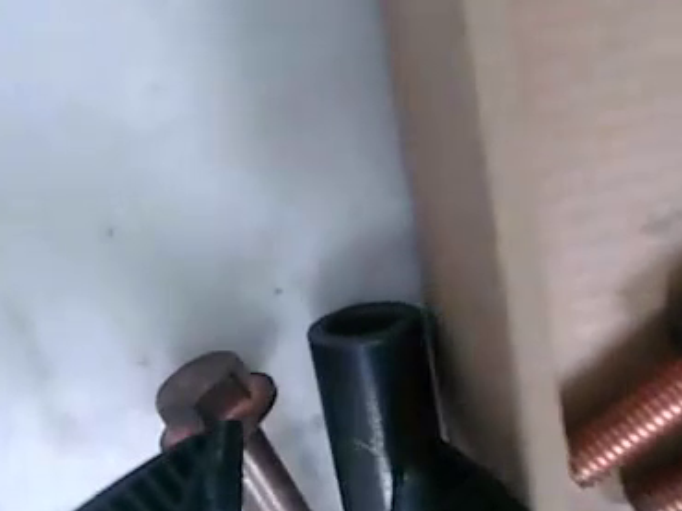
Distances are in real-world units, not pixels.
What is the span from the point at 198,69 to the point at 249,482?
70 mm

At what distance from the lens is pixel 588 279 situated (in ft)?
0.507

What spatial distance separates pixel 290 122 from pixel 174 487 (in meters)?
0.064

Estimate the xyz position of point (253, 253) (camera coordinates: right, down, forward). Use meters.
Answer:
(-0.015, 0.000, 0.146)

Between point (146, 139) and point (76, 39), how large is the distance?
0.019 meters

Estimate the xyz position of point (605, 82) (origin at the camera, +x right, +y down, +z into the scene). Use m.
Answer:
(0.045, -0.029, 0.147)

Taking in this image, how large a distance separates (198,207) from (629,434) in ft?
0.284

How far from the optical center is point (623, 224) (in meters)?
0.153

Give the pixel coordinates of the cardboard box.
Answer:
(467, 209)

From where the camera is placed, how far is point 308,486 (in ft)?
0.517

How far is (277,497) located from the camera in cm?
14.2

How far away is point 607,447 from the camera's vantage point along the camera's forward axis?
5.94 inches

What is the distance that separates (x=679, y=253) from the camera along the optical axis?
0.157 m

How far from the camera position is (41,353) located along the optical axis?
144mm

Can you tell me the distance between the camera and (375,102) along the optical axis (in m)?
0.143
